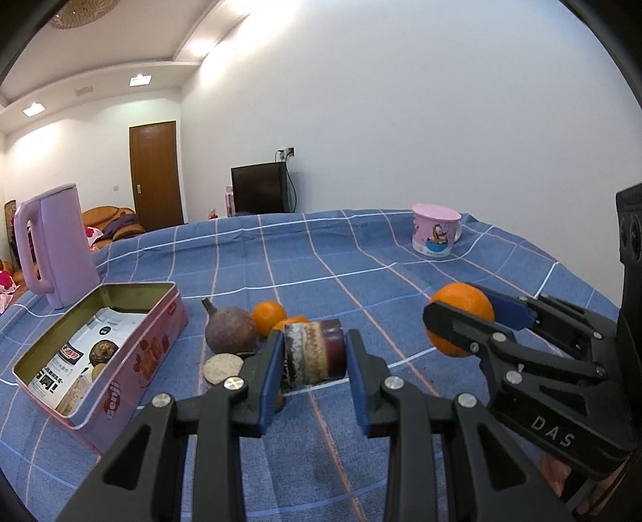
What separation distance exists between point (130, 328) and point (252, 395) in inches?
10.56

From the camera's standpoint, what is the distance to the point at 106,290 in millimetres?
254

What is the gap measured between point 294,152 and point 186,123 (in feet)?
9.478

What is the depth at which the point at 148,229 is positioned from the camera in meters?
3.533

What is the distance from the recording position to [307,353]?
11.0cm

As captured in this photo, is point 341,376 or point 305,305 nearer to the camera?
point 341,376

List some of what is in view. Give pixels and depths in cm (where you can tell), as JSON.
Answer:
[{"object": "orange", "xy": [462, 305], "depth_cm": 12.0}, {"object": "beige slice", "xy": [223, 368], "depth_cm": 16.2}, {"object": "purple kettle", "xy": [52, 245]}, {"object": "pink cartoon mug", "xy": [435, 235], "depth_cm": 41.7}, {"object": "open pink tin", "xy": [133, 361], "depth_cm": 15.3}, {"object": "whole purple fruit", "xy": [231, 335], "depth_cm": 19.0}]

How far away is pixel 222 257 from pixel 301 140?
4.712 feet

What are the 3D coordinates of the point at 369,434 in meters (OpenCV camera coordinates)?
(0.018, 0.052, 0.066)

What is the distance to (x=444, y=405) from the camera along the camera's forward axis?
2.66 inches

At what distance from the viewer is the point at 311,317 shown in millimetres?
269

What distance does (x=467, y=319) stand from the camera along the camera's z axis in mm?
105

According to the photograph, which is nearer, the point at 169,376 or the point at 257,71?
the point at 169,376

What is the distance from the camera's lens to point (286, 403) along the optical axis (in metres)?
0.164

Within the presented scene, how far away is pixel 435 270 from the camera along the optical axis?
0.373 m

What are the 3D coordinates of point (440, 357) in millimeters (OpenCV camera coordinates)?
(116, 76, 196)

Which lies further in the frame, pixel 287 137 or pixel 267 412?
pixel 287 137

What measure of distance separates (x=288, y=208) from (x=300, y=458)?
5.629 feet
